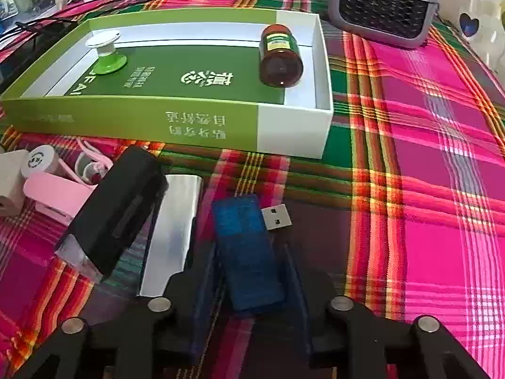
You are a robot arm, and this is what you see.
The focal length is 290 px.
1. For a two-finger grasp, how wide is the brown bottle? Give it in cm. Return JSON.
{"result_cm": 2.7}
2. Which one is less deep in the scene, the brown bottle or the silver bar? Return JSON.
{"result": "silver bar"}
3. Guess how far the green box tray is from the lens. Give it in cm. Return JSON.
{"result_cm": 15.9}
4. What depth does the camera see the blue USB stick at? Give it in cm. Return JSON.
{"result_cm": 11.5}
